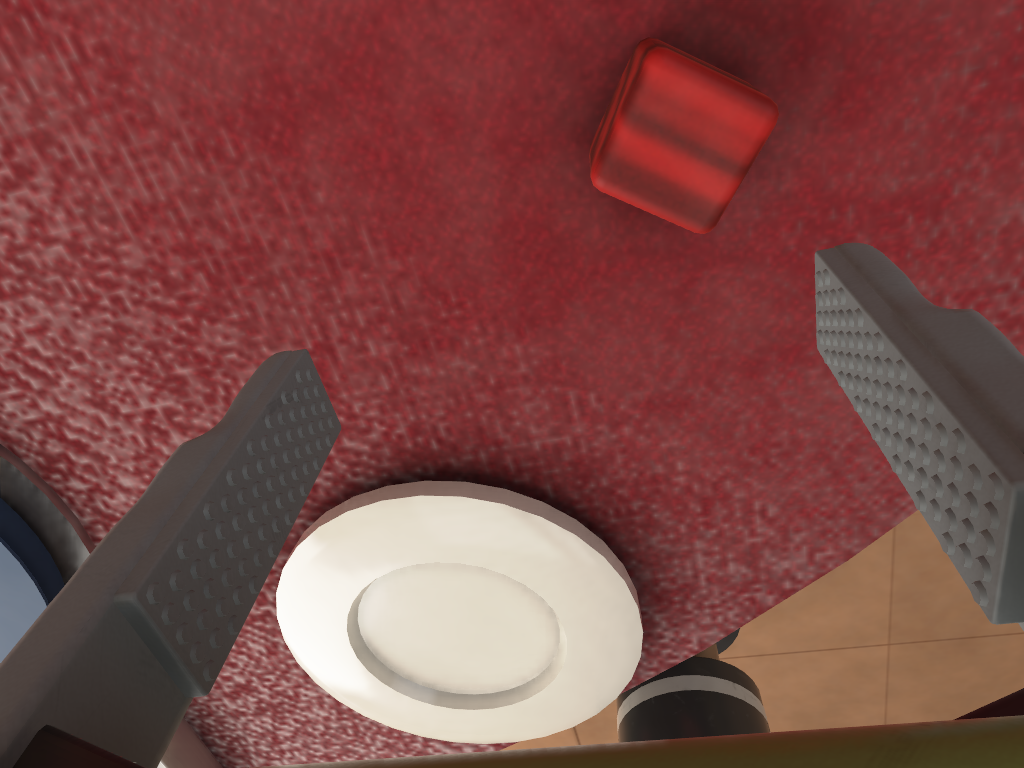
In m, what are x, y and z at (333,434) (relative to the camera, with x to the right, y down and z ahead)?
(-0.040, 0.011, 0.156)

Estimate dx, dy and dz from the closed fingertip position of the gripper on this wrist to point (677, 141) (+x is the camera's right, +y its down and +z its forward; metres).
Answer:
(0.047, -0.074, 0.086)

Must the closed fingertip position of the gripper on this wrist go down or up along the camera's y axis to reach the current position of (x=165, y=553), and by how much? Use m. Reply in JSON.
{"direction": "down", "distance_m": 0.032}

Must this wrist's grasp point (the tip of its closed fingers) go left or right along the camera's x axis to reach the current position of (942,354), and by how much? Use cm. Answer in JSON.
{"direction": "right", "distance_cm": 4.9}

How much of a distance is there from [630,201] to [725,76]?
5.0 cm

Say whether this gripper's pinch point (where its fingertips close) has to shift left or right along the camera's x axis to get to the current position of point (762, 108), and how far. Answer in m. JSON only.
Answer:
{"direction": "right", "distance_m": 0.073}

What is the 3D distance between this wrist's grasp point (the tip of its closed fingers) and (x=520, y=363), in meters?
0.19

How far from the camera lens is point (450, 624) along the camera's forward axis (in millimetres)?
414

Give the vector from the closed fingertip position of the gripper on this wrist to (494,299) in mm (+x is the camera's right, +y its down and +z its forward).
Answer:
(-17, -32, 177)

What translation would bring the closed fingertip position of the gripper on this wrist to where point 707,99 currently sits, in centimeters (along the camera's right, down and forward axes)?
(5.5, -8.5, 7.9)

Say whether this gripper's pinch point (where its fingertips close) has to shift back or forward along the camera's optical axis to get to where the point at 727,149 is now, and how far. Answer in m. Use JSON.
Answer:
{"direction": "forward", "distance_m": 0.086}

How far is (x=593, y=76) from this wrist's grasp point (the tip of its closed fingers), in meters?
0.17

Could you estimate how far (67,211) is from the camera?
12.47 inches

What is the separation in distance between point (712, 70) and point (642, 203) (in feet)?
0.15

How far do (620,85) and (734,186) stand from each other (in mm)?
59

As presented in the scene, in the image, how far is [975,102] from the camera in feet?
0.86

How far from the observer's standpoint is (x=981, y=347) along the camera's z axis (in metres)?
0.09

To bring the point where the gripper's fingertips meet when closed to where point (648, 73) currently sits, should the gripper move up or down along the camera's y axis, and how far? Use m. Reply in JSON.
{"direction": "up", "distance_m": 0.093}

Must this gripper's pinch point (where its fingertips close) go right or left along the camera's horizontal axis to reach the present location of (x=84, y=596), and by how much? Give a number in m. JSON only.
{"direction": "left", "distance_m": 0.066}

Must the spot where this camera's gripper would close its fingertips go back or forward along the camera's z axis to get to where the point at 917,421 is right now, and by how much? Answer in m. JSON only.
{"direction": "back", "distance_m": 0.052}
